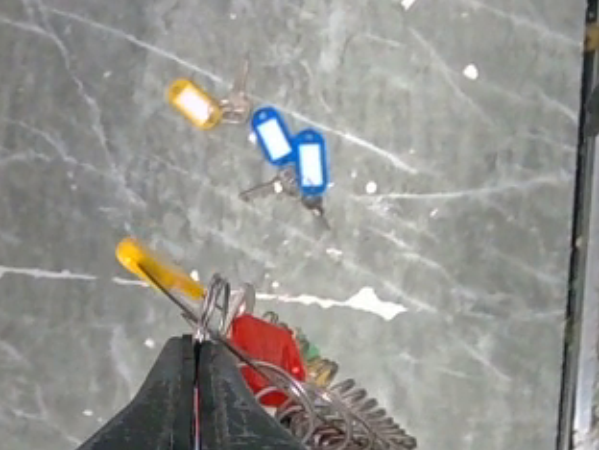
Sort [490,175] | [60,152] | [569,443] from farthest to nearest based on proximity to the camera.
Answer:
[60,152] → [490,175] → [569,443]

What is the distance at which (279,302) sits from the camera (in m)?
0.54

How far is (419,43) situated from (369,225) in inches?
5.42

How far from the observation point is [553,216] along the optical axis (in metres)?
0.53

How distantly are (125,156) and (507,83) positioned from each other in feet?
0.93

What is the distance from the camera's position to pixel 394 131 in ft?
1.81

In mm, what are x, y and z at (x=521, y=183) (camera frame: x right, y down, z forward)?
(149, -27, 535)

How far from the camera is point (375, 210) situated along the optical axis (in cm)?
54.3

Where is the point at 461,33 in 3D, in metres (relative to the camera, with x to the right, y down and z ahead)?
(0.114, -0.135, 0.560)

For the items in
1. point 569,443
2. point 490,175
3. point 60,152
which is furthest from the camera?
point 60,152

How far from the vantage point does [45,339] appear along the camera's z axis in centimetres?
55.3

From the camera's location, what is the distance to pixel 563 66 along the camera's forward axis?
547 millimetres

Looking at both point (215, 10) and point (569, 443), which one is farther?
point (215, 10)

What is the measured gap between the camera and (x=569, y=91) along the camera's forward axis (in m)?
0.54

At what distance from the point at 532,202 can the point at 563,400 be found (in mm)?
133

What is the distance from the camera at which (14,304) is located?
561 millimetres

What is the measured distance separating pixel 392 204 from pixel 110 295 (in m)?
0.22

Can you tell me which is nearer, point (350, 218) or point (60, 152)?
point (350, 218)

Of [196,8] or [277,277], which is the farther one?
[196,8]

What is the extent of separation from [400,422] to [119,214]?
254mm

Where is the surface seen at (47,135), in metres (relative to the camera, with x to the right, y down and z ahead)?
(-0.201, -0.072, 0.585)

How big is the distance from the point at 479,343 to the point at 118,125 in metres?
0.31

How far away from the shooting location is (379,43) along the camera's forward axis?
0.57 m
